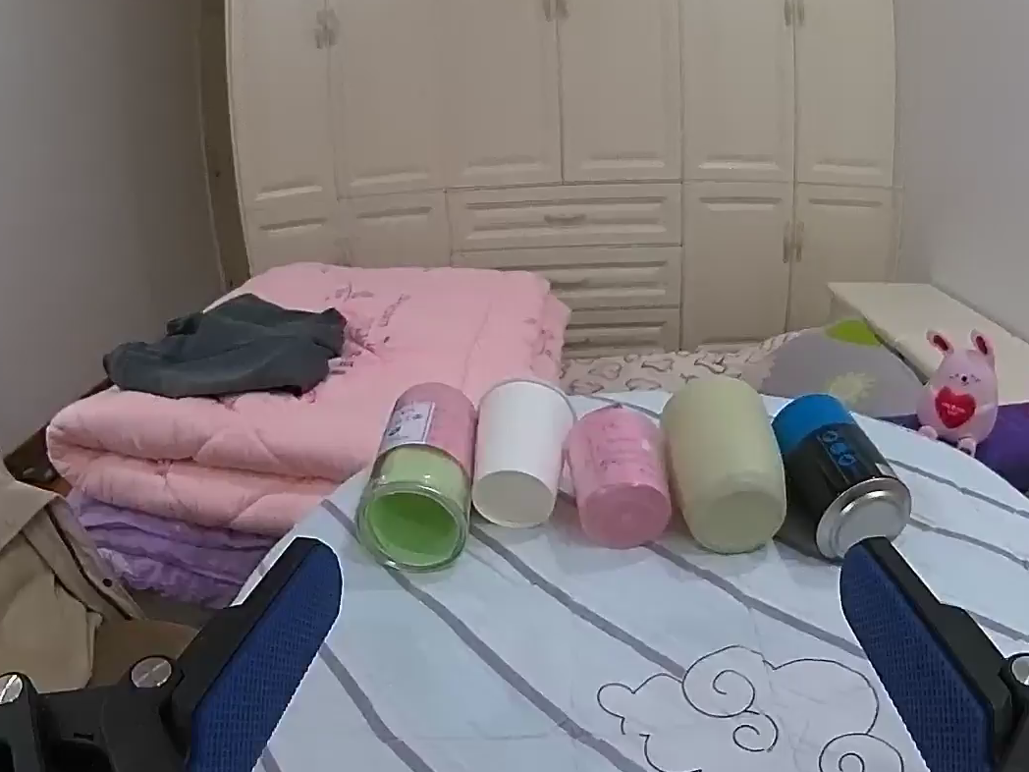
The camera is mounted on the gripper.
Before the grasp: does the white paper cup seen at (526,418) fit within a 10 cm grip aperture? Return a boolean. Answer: True
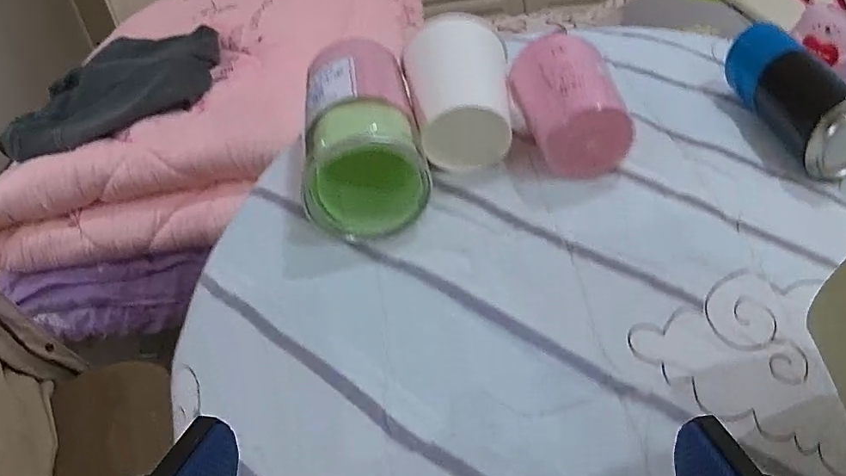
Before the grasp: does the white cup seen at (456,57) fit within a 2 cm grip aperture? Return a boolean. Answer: False
